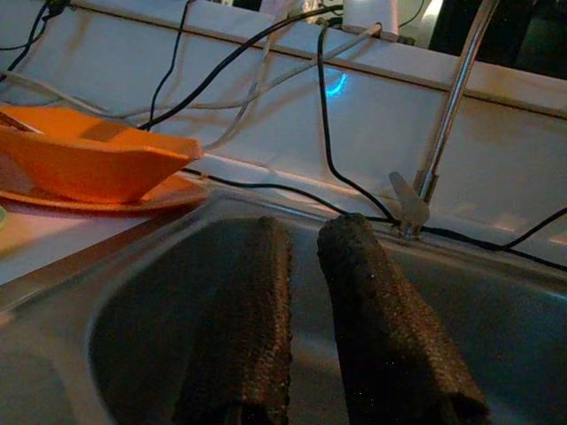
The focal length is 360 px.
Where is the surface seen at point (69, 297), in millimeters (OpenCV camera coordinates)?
(-101, 42, 167)

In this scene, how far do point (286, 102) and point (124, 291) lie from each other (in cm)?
36.2

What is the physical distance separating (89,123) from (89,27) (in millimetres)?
205

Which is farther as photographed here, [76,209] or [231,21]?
[231,21]

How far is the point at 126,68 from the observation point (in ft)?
1.639

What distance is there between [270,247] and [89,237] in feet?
0.665

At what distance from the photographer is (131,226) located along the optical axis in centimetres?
27.8

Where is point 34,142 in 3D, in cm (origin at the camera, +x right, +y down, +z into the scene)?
(-16.5, -4.3, 23.3)

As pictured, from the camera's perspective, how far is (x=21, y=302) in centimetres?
15.5

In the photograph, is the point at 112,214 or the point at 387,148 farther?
the point at 387,148

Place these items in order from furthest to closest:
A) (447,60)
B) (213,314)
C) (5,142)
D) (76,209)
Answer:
(447,60) → (76,209) → (5,142) → (213,314)

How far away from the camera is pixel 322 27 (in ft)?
1.449

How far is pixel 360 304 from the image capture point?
70 millimetres

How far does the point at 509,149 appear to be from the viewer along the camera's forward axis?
0.465 m

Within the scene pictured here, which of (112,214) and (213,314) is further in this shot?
(112,214)

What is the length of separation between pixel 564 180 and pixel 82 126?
1.938 ft

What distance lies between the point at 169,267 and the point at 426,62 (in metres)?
0.379

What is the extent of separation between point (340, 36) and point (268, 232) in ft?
1.323

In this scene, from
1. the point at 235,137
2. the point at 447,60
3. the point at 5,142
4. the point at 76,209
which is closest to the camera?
the point at 5,142

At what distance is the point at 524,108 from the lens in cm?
44.1

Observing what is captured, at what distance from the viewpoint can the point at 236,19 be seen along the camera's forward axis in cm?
45.2

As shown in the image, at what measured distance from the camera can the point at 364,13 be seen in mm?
417

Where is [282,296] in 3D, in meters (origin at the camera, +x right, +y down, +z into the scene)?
(0.000, 0.017, 0.069)
